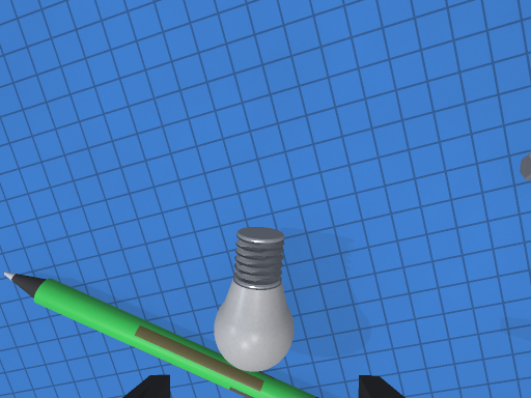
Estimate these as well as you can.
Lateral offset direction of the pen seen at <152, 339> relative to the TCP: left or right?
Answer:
left
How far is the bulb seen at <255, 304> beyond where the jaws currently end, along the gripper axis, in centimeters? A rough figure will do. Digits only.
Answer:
5
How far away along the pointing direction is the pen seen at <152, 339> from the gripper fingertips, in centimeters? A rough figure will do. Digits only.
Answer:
7
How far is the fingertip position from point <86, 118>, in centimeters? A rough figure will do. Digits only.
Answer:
12
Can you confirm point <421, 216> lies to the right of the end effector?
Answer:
Yes
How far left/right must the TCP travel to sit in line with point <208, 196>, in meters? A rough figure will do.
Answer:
left 0.02
